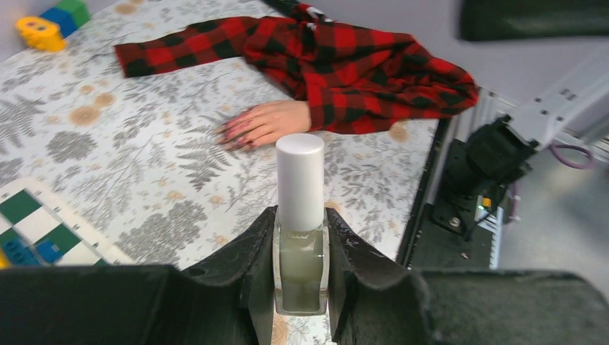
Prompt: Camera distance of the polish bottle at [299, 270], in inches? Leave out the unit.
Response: 4.2

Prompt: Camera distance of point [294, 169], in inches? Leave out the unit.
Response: 3.8

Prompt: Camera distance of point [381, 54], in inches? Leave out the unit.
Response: 23.7

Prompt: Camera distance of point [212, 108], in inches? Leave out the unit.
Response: 20.9

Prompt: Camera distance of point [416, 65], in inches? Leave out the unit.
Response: 23.8

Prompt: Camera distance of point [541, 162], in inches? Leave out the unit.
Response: 24.4

